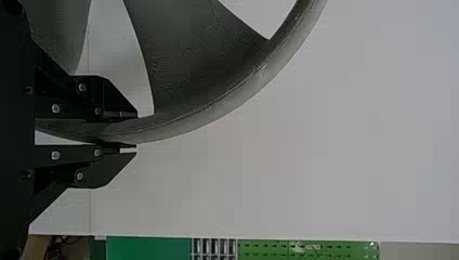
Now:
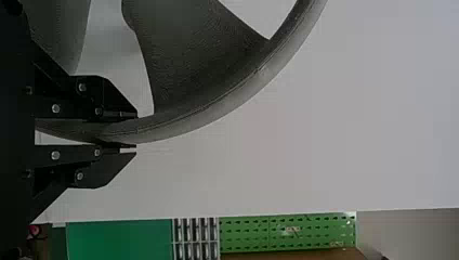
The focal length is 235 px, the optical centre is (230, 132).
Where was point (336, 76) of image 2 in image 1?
[377, 103]
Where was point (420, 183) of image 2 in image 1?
out of view
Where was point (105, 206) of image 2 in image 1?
[145, 222]
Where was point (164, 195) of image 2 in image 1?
[201, 215]
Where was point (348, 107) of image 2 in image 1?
[388, 135]
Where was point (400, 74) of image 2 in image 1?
[444, 103]
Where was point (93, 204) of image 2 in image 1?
[134, 220]
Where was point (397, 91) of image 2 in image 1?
[442, 120]
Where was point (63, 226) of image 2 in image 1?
[103, 239]
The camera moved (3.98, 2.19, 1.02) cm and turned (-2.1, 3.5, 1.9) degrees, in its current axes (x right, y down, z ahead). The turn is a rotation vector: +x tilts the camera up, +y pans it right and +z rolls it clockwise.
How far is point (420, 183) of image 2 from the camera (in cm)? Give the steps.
Match in image 1: out of view, so can't triangulate
Depth ≈ 37.4 cm
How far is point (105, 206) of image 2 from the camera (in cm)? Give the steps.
Match in image 1: (145, 222)
Lens distortion: small
Corrected for the turn = (145, 222) rotated by (2.1, -3.5, -1.9) degrees = (133, 217)
Disparity in x = 133 − 105 = 28 px
Pixels from centre = 133 − 230 = -97 px
Depth = (focal length × move right − pixels from centre × move ahead) / disparity = (235 × 3.98 − (-97) × 1.02) / 28 = (935.3 − (-98.94)) / 28 = 1034.24 / 28 = 36.9 cm
